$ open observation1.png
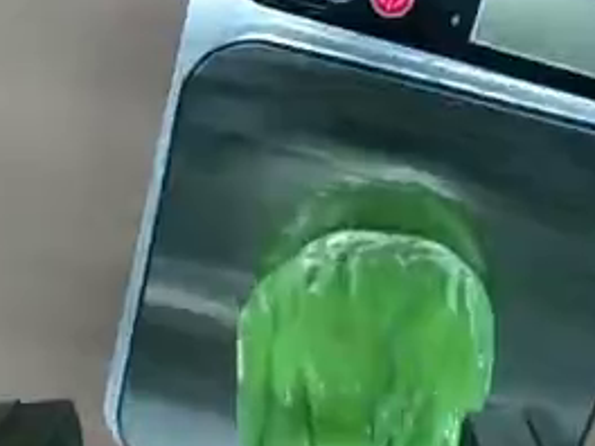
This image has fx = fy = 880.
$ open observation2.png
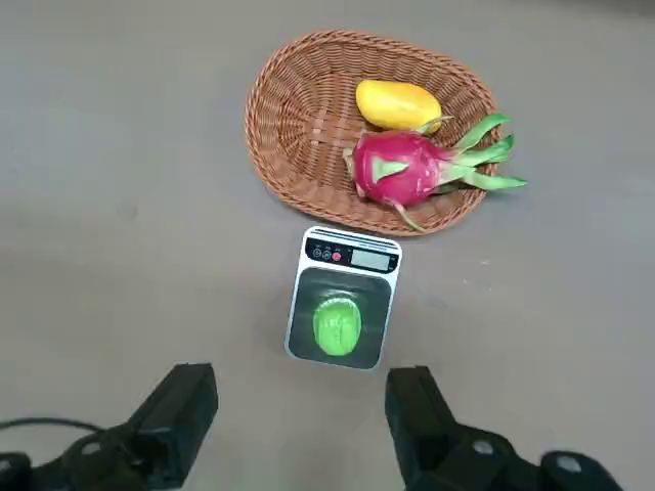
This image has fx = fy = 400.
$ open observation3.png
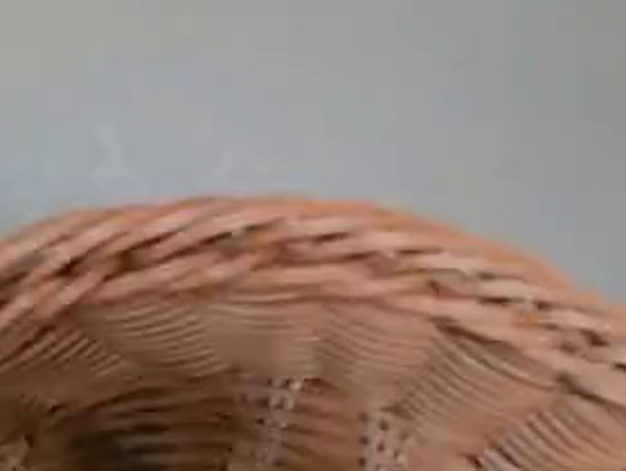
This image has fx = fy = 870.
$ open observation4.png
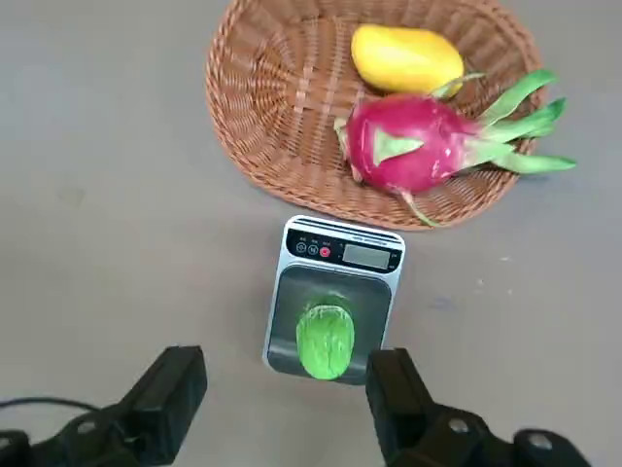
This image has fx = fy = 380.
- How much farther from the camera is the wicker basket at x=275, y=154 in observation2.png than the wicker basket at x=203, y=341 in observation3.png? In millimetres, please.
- 385 millimeters
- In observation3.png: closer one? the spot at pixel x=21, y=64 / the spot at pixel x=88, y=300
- the spot at pixel x=88, y=300
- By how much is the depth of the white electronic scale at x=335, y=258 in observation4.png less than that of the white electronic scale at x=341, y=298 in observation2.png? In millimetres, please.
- 132 millimeters
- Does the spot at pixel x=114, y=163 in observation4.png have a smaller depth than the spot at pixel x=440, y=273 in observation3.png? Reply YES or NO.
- NO
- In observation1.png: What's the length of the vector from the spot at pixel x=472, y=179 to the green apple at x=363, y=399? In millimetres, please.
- 80 millimeters
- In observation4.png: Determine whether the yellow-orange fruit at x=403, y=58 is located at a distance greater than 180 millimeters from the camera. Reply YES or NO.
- YES
